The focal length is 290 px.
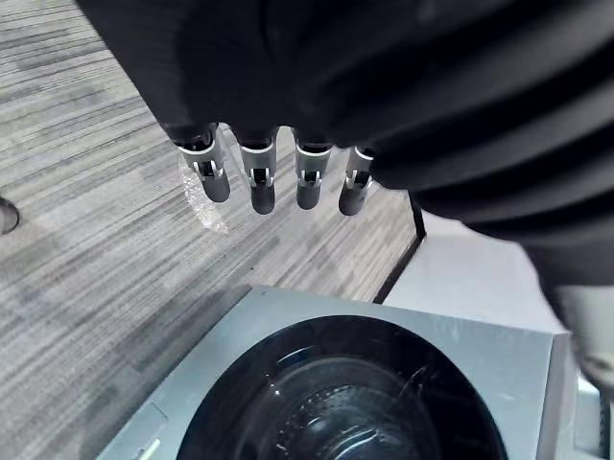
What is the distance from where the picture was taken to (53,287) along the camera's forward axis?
20.22 inches

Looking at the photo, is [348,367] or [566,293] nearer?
[566,293]

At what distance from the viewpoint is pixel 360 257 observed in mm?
1166

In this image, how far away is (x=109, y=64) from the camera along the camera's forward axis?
1.807 feet

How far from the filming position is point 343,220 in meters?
1.069

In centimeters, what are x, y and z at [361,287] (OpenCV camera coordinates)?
(19.1, 20.0, 118.9)

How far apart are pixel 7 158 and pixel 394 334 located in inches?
27.42

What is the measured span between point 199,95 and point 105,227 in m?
0.611

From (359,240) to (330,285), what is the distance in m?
0.231

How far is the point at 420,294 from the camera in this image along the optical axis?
1.308m

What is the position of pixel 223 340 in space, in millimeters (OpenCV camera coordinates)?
(-196, 217, 622)

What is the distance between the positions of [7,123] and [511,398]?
2.711ft

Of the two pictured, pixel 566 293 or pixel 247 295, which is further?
pixel 247 295

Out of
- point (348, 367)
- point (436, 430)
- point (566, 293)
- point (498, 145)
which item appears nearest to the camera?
point (498, 145)

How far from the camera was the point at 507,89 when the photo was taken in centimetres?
5.0

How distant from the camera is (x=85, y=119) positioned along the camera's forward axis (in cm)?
52.9

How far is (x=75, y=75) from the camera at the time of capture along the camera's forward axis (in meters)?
0.514

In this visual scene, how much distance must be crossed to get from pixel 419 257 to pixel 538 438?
1258mm

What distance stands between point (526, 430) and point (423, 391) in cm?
13.6

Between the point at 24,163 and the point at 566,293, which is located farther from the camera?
the point at 24,163

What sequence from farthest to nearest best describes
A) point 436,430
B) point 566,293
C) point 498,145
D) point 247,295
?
point 247,295
point 436,430
point 566,293
point 498,145

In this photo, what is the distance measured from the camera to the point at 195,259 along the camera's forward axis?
2.272 feet

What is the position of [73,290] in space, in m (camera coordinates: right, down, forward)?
(-0.444, 0.094, 0.534)
